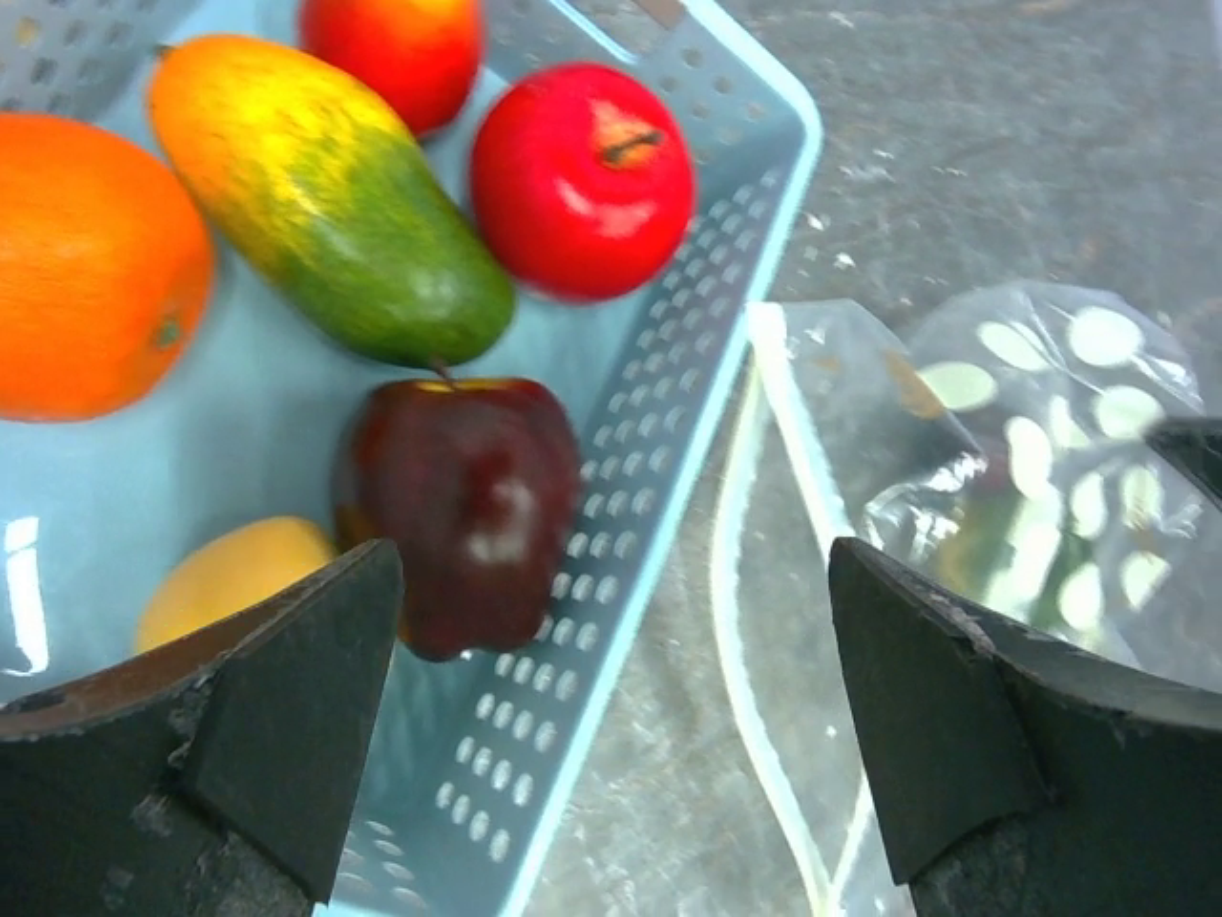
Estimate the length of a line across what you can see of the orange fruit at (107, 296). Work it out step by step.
Real size ≈ 6.9 cm
Edge pixels: (107, 132), (107, 411)
Size in the image = 411 − 132 = 279 px
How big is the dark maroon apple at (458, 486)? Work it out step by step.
Real size ≈ 7.5 cm
Edge pixels: (458, 381), (458, 652)
Size in the image = 652 − 381 = 271 px
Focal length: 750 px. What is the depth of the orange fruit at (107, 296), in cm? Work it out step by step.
Depth = focal length × real size ÷ size in the image = 750 × 6.9 ÷ 279 = 18.5 cm
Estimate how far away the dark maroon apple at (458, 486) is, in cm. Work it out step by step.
Depth = focal length × real size ÷ size in the image = 750 × 7.5 ÷ 271 = 20.8 cm
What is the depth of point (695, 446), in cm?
22.6
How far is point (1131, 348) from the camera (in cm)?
33.5
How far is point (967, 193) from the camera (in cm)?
44.2
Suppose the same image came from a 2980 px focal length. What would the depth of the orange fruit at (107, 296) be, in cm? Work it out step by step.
Depth = focal length × real size ÷ size in the image = 2980 × 6.9 ÷ 279 = 73.7 cm
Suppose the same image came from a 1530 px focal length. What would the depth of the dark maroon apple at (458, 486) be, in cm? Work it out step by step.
Depth = focal length × real size ÷ size in the image = 1530 × 7.5 ÷ 271 = 42.3 cm
